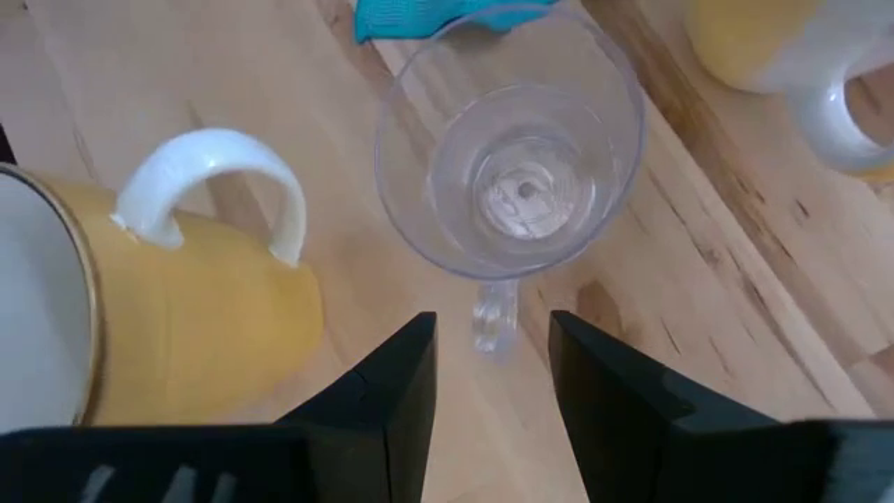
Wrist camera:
Width of the pale handle at [495, 315] please. Answer in inches. Leave out the unit. Answer: 0.7
Estimate the true distance between the pale handle at [495, 315] and the cream mug at [162, 313]. Answer in inches. Leave out the unit. Answer: 4.9
What is the real-world size of the pale handle at [495, 315] at its longest? Answer in inches. Leave out the unit. Answer: 1.2
